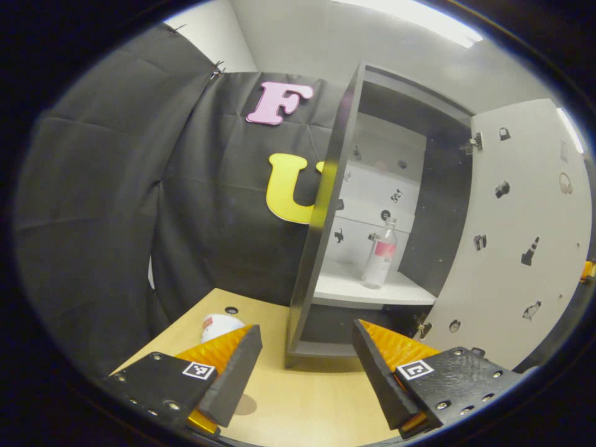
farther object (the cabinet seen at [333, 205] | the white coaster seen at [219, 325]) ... the white coaster
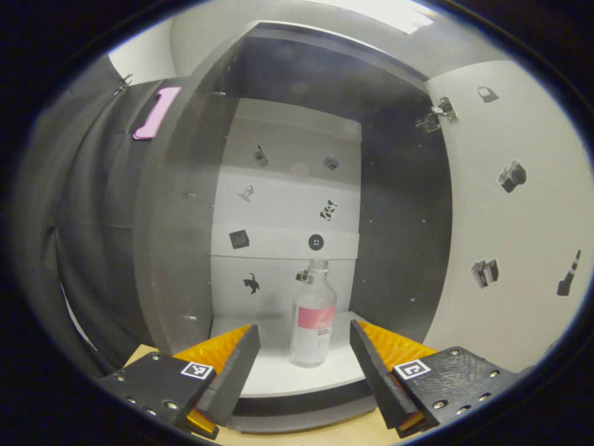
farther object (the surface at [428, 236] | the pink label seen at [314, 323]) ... the surface at [428, 236]
